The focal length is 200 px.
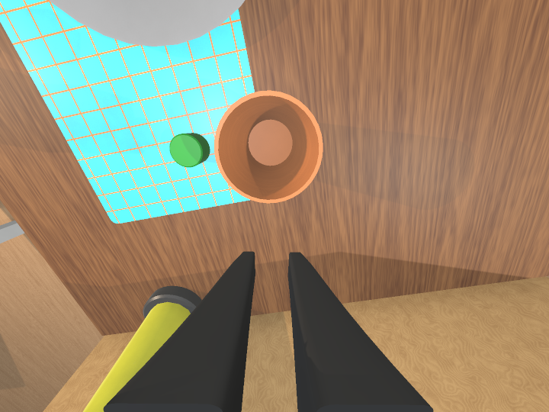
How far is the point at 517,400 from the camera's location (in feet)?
0.659

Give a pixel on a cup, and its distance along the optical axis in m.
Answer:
(268, 146), 0.226 m

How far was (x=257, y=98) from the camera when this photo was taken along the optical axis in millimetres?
136

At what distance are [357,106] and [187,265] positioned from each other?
30.7cm

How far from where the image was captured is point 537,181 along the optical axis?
0.247 metres

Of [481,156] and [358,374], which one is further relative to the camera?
[481,156]

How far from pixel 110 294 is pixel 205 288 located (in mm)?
155

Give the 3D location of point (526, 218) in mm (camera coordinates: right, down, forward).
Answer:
(343, 17, 266)

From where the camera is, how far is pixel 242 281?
62 millimetres

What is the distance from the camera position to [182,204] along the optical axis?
10.10 inches

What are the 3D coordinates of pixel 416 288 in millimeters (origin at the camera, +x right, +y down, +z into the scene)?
(226, 130, 312)

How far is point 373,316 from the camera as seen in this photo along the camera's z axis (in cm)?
30.8

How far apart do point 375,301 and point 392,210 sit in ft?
0.559

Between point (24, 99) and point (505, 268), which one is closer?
point (24, 99)

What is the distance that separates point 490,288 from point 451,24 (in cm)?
37.8

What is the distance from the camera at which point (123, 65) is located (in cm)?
20.0

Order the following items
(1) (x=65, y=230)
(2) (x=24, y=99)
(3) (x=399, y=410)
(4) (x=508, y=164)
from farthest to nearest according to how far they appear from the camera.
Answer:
(1) (x=65, y=230) > (4) (x=508, y=164) > (2) (x=24, y=99) > (3) (x=399, y=410)

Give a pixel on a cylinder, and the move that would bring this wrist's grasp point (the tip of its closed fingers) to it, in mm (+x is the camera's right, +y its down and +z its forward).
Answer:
[189, 149], offset (-87, -83, 122)

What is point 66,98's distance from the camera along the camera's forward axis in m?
0.210
